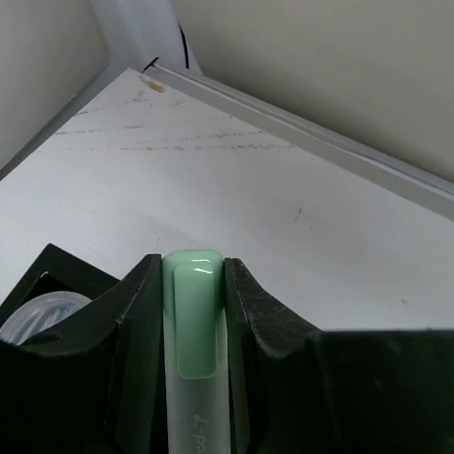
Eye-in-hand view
Relative to the end effector, the organizer at pixel (41, 273) falls on the left.
The distance between the lens and the green marker at pixel (191, 325) is 13.3 cm.
The range from the camera to the organizer at pixel (41, 273) is 21.2 cm.
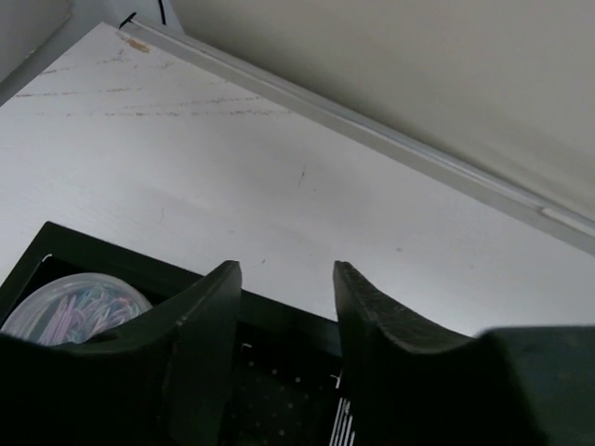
Relative to the end effector, the metal rail at pixel (400, 149) falls on the right.
The distance between the lens and the metal rail at pixel (400, 149) is 38.2 cm.
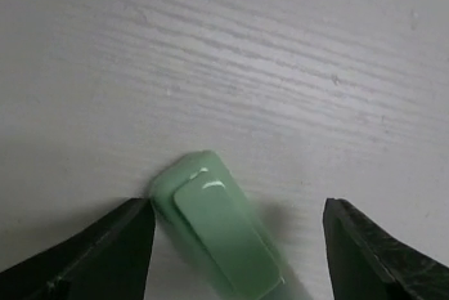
The distance between the lens and the pale green marker at pixel (223, 240) is 14.5 cm.
